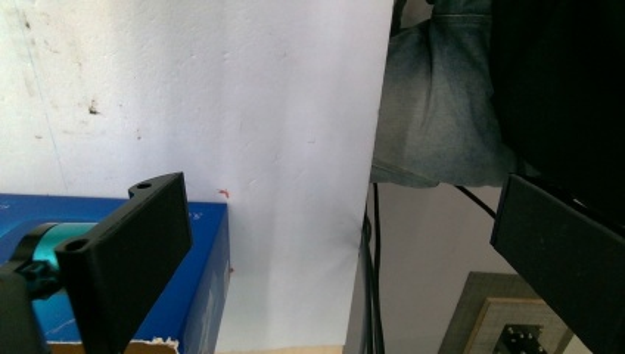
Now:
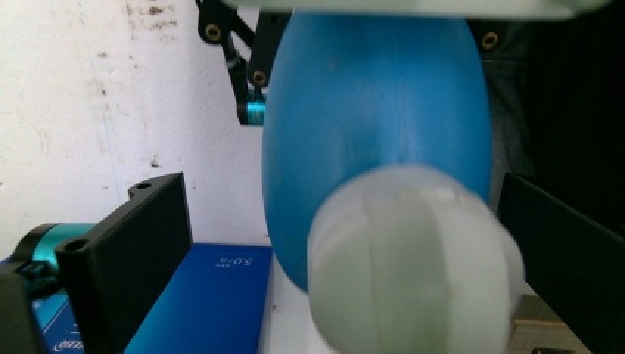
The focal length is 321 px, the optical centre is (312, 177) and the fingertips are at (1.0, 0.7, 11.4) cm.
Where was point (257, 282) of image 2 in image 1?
[205, 237]
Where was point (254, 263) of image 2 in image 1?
[204, 218]
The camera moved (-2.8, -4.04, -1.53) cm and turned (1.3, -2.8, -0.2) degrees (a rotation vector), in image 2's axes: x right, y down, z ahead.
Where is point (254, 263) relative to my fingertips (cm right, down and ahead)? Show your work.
In image 1: (204, 218)
Lens distortion: small
Without the rotation = (204, 218) rotated by (-1.3, 2.8, 0.2) degrees = (221, 224)
Shift in y = 224 - 263 = -39 px
Pixels from centre = 224 - 177 = 47 px
Depth = (focal length * move down - pixels from centre * move ahead) / shift = (321 * (-4.04) - 47 * (-1.53)) / (-39) = (-1296.84 - (-71.91)) / (-39) = -1224.93 / (-39) = 31.4 cm
Right of the camera = (x - centre x) * depth / focal length = (254 - 312) * 31.4 / 321 = -5.7 cm
Down from the camera = (y - centre y) * depth / focal length = (263 - 177) * 31.4 / 321 = 8.4 cm
From the fingertips = (right, down, depth) - fingertips = (-5.7, 8.4, 31.4) - (1.0, 0.7, 11.4) = (-6.7, 7.7, 20.0) cm
Between the fingers? no
